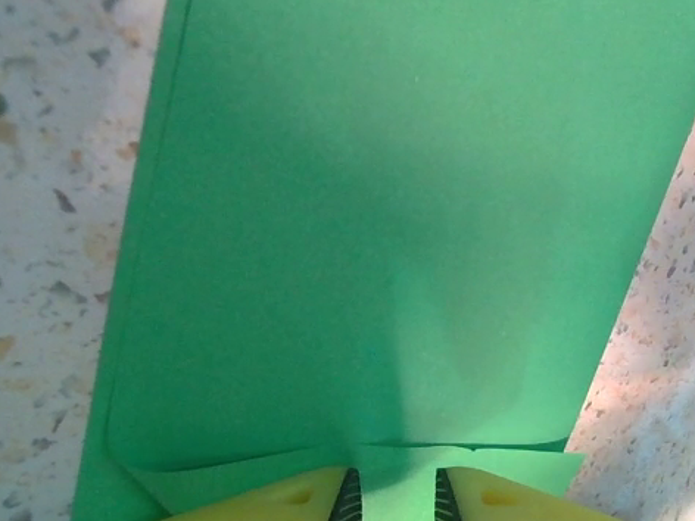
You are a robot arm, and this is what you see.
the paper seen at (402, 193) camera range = 0.081m.
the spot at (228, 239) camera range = 0.070m.
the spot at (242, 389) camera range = 0.078m.
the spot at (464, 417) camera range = 0.103m.
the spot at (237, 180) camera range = 0.068m.
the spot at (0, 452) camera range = 0.063m.
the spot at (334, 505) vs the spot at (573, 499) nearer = The spot at (334, 505).
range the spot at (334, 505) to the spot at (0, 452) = 0.039m.
